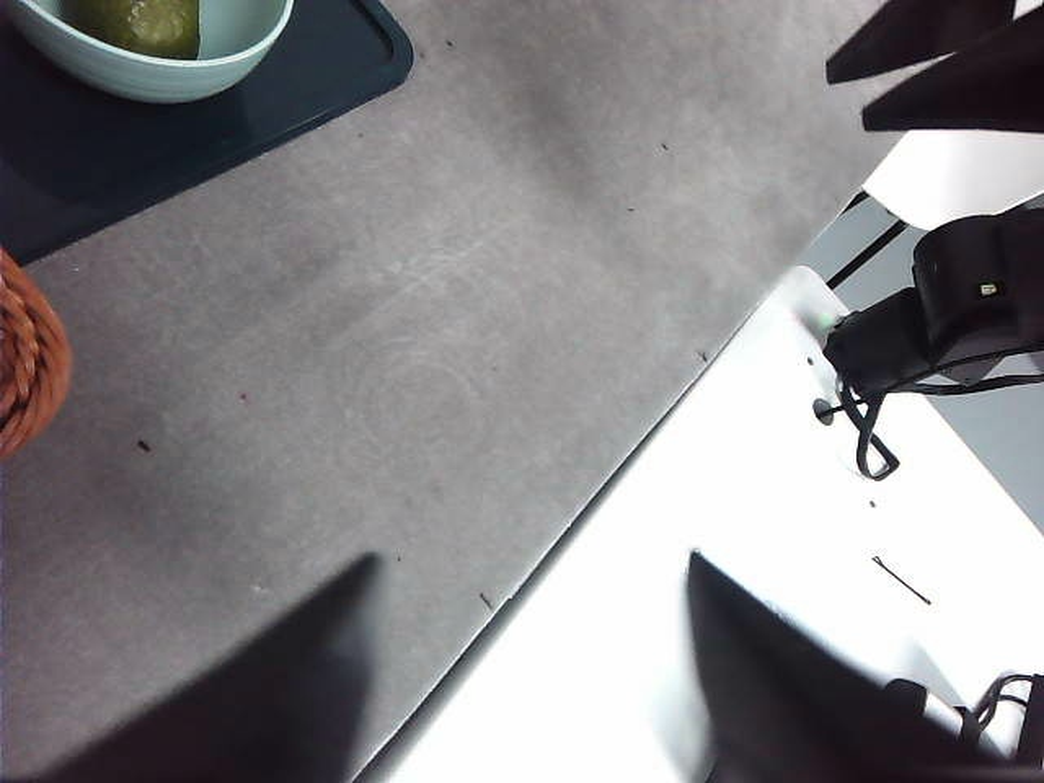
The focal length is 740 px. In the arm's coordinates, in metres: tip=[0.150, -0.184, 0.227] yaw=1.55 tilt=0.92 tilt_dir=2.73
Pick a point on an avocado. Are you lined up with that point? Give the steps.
Avocado: pixel (160, 28)
Where the gripper would land, going straight down: (298, 688)
Offset right in the picture: about -0.105 m
Offset up in the picture: about 0.263 m
Picture right, in the arm's axes = (cos(yaw), sin(yaw)) = (cos(1.55), sin(1.55)) = (0.021, 1.000)
Picture up, in the arm's axes = (-sin(yaw), cos(yaw)) = (-1.000, 0.021)
Move = offset right * picture right + offset up * picture up = -0.105 * (0.021, 1.000) + 0.263 * (-1.000, 0.021) = (-0.265, -0.099) m
New position = tip + move = (0.150, -0.184) + (-0.265, -0.099) = (-0.115, -0.283) m
Length of the move = sqrt((-0.265)^2 + (-0.099)^2) = 0.283 m
Lined up (within 0.02 m)? 0.283 >= 0.02, so no
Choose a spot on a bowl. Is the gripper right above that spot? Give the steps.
Bowl: pixel (240, 31)
Where the gripper would land, going straight down: (298, 688)
Offset right in the picture: about -0.075 m
Offset up in the picture: about 0.287 m
Picture right, in the arm's axes = (cos(yaw), sin(yaw)) = (cos(1.55), sin(1.55)) = (0.021, 1.000)
Picture up, in the arm's axes = (-sin(yaw), cos(yaw)) = (-1.000, 0.021)
Move = offset right * picture right + offset up * picture up = -0.075 * (0.021, 1.000) + 0.287 * (-1.000, 0.021) = (-0.289, -0.069) m
New position = tip + move = (0.150, -0.184) + (-0.289, -0.069) = (-0.139, -0.253) m
Length of the move = sqrt((-0.289)^2 + (-0.069)^2) = 0.297 m
Lined up (within 0.02 m)? 0.297 >= 0.02, so no
